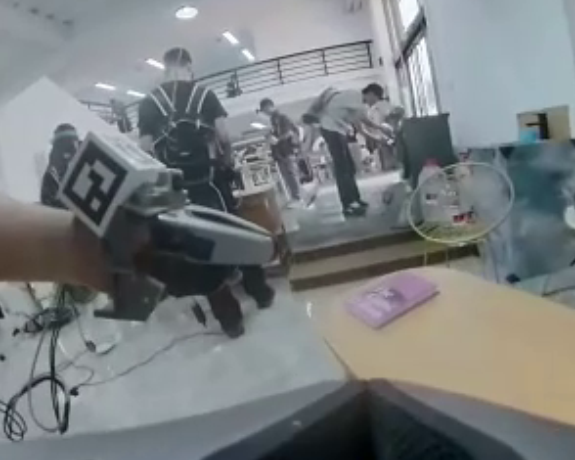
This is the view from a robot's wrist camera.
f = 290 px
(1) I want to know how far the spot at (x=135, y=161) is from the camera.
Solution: Around 0.25m.
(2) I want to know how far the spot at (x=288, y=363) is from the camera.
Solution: Around 1.42m.
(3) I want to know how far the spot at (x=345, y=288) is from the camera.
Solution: Around 2.08m.
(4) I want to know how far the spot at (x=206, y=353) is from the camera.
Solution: Around 1.70m.
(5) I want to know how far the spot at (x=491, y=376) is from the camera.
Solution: Around 0.43m.
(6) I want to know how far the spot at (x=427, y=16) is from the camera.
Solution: Around 2.92m.
